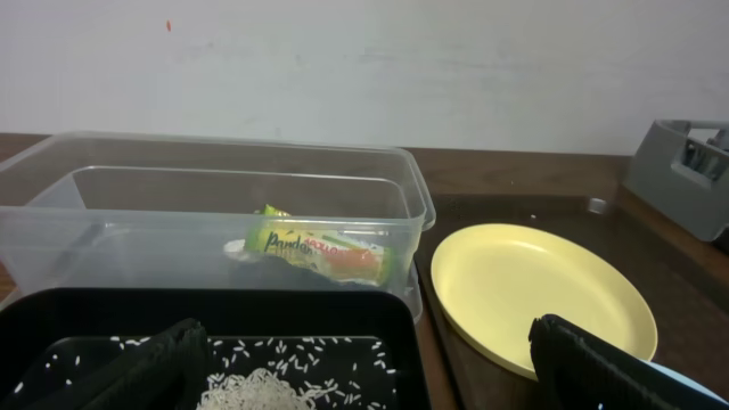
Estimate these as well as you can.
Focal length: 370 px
Depth-wise, of the wrapper located at x=326, y=253 and point x=625, y=325, the nearer is the wrapper located at x=326, y=253.
From the viewpoint of this photo, point x=547, y=58 is 0.563 metres away.
The straight-line distance between the wrapper located at x=326, y=253 and point x=484, y=201 is 0.277 metres.
The camera is separated from point x=350, y=357 by 0.271 metres.
Measured from the camera, point x=662, y=171 is 0.498 metres away.
The z-distance from the camera to point x=711, y=89 is 0.612 metres.
